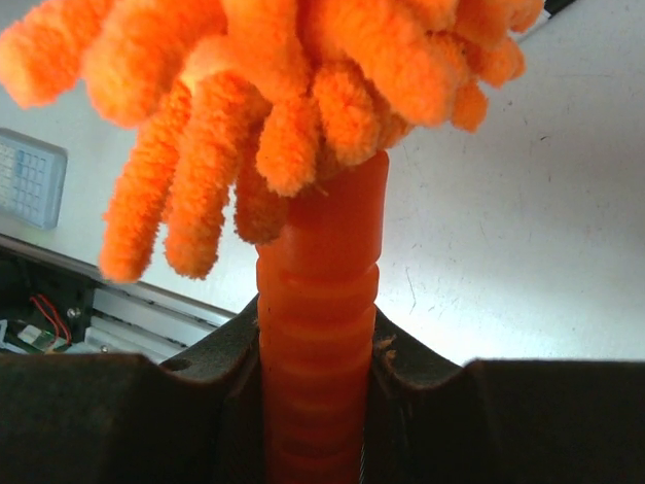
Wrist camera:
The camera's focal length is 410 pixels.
The camera sees point [36, 46] at a depth of 5.3cm.
As the crow flies, point [343, 208] to point [421, 236] is 24.2cm.
In this image, the depth of point [554, 176] is roughly 27.2cm.
